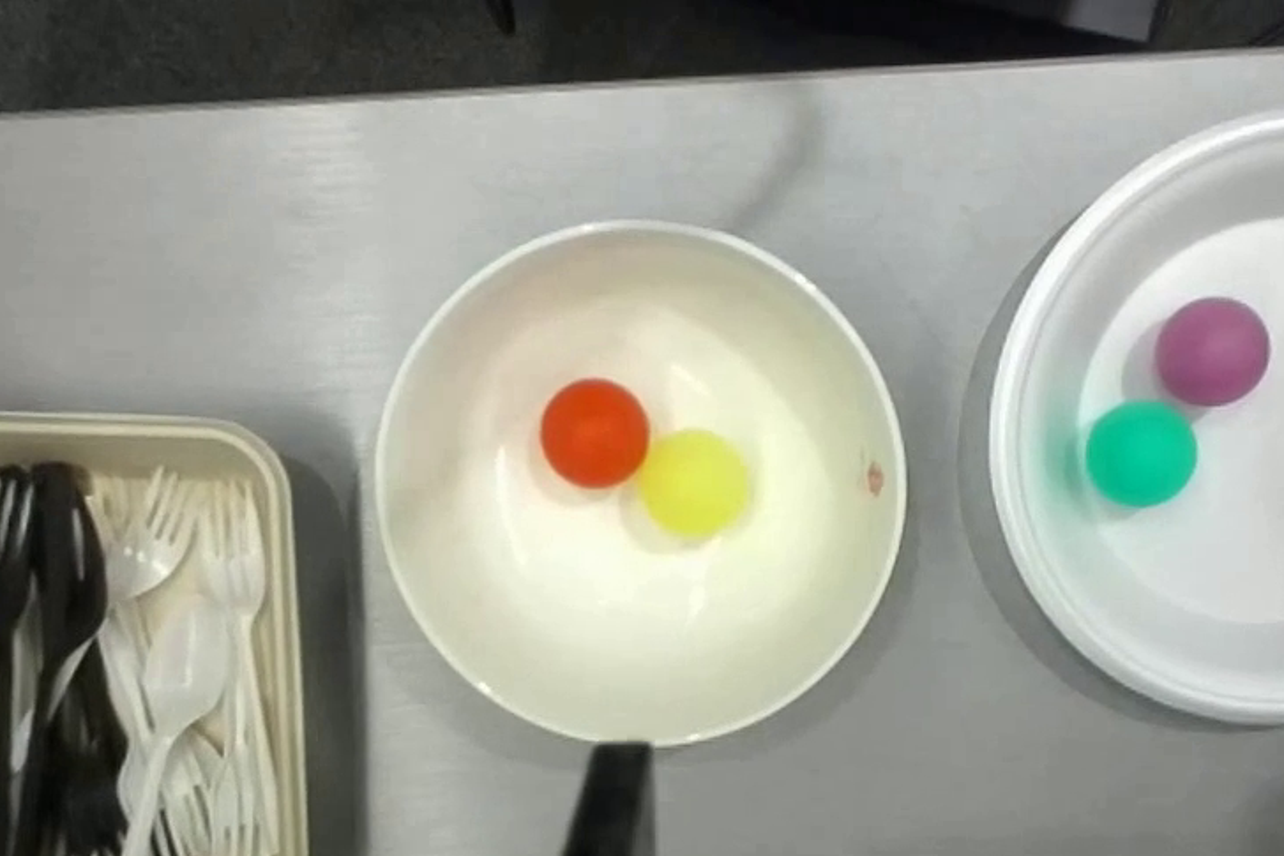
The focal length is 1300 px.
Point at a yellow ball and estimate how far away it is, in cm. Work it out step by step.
Pixel: (696, 475)
Opposite edges: (665, 437), (721, 529)
Span in pixels = √((721 − 665)² + (529 − 437)²) = 108 px
Physical span ≈ 3.9 cm
Depth = focal length × physical span / span in pixels = 1300 × 3.9 / 108 = 46.9 cm
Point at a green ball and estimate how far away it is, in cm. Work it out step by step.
Pixel: (1143, 440)
Opposite edges: (1087, 454), (1196, 454)
Span in pixels = 1196 − 1087 = 109 px
Physical span ≈ 3.9 cm
Depth = focal length × physical span / span in pixels = 1300 × 3.9 / 109 = 46.5 cm
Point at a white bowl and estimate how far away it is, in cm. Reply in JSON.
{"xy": [634, 634], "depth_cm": 49.6}
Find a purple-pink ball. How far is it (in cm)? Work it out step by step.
Pixel: (1214, 352)
Opposite edges: (1155, 352), (1268, 352)
Span in pixels = 1268 − 1155 = 113 px
Physical span ≈ 3.9 cm
Depth = focal length × physical span / span in pixels = 1300 × 3.9 / 113 = 44.9 cm
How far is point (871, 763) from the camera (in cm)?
53.3
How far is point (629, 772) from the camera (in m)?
0.145
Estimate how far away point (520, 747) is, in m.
0.533
